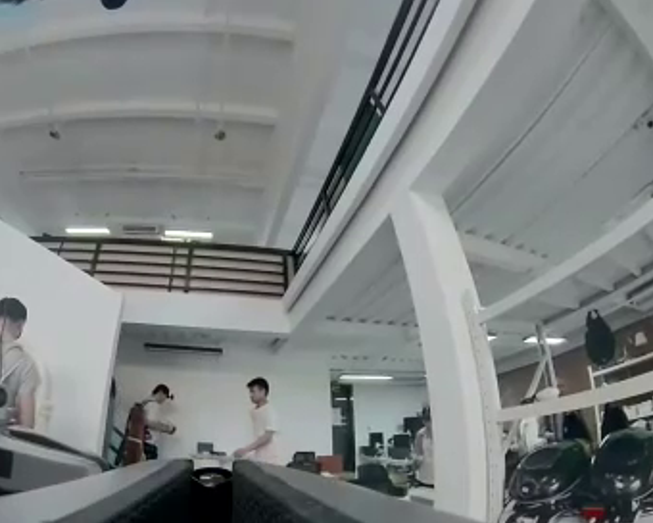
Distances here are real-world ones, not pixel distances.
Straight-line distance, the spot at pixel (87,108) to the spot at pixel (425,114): 3.44 m.
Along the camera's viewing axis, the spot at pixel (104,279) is 3.20 m out.
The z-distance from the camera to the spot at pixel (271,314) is 3.75 m.
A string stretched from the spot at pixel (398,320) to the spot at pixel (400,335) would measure 0.26 m.
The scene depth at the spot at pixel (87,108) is 2.54 m.
